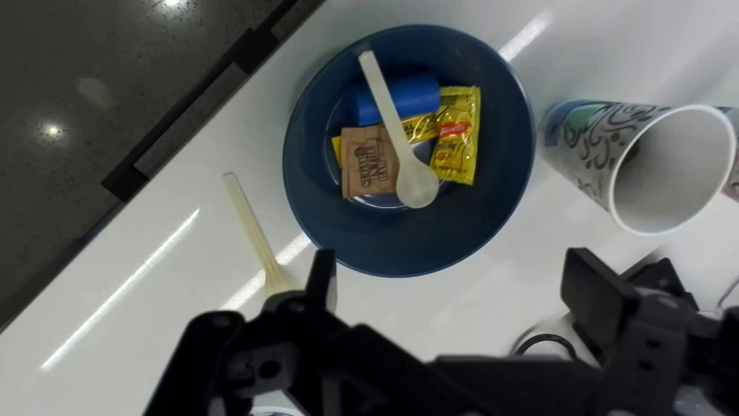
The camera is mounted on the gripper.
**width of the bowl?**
171 millimeters

